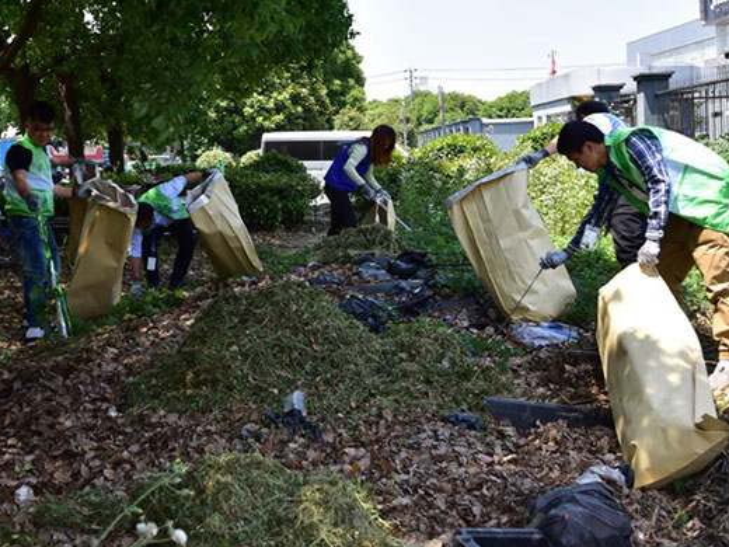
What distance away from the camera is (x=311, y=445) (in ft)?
12.7

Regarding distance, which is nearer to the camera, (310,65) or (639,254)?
(639,254)

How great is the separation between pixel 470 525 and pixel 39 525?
5.21 ft

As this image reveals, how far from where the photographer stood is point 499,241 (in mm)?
5535

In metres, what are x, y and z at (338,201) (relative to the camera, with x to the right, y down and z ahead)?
(-0.26, -0.72, 8.64)

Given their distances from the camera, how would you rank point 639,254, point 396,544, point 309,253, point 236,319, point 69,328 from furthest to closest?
point 309,253
point 69,328
point 236,319
point 639,254
point 396,544

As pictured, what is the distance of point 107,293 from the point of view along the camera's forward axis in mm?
6091

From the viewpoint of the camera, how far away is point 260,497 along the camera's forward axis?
2934 millimetres

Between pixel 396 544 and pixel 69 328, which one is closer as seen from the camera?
pixel 396 544

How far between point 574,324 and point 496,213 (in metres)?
0.87

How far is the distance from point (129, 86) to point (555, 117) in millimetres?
26640

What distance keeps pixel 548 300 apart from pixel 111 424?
115 inches

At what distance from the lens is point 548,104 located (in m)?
46.0

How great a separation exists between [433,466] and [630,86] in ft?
106

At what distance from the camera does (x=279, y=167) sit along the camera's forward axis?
17.3m

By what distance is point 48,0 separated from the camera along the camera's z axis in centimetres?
957

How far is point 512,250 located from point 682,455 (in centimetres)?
230

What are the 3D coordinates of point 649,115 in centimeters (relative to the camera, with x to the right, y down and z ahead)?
(471, -261, 1460)

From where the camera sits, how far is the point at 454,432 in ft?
13.5

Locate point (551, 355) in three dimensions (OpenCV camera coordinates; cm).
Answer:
(108, 47, 505)

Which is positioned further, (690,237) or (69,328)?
(69,328)

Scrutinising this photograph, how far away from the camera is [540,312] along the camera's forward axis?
220 inches

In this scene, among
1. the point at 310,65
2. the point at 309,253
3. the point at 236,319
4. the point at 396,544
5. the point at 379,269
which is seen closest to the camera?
the point at 396,544
